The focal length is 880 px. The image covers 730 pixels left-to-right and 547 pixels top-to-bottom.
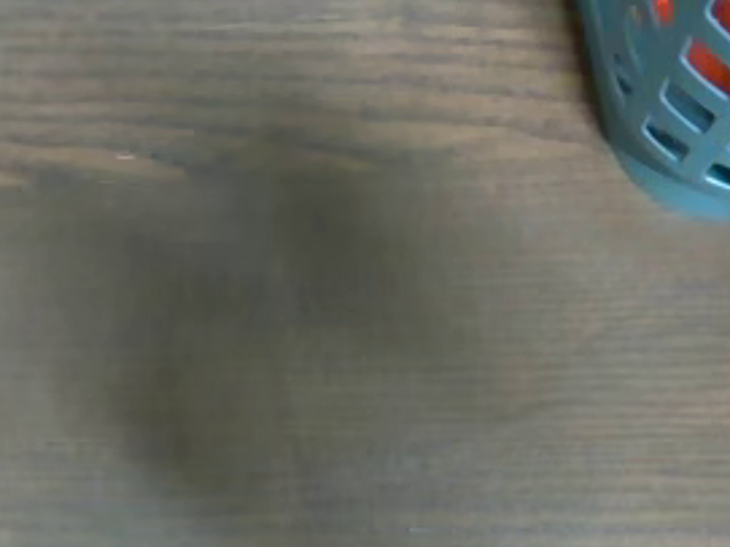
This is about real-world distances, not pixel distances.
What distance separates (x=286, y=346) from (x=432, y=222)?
74 millimetres

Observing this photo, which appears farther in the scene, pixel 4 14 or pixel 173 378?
pixel 4 14

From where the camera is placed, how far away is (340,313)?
32.4 cm

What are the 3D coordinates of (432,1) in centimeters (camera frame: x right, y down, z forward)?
(2.8, -11.7, 37.6)

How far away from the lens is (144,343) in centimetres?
31.4

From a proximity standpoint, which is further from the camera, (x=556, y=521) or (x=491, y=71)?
(x=491, y=71)

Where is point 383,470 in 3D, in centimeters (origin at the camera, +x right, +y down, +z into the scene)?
(0.6, 6.7, 30.5)

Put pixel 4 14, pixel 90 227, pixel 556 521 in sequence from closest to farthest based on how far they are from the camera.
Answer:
pixel 556 521 < pixel 90 227 < pixel 4 14

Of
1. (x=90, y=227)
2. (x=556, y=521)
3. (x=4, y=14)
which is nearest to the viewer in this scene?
(x=556, y=521)

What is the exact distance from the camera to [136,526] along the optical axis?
0.957ft

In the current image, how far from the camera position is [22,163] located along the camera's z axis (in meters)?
0.336

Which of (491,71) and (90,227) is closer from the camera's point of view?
(90,227)

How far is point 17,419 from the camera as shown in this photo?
301 millimetres

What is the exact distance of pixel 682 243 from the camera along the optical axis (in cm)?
34.3

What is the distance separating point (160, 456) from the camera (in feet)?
0.986

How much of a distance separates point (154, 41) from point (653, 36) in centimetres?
19.8

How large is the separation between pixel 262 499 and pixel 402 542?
4.9 cm

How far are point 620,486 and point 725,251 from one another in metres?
0.100

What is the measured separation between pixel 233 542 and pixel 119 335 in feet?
0.275

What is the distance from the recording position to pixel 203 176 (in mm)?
340

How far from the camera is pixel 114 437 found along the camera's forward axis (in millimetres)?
302

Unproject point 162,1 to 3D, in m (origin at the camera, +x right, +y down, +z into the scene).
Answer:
(-0.088, -0.118, 0.367)

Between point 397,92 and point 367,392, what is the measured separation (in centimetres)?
12.5
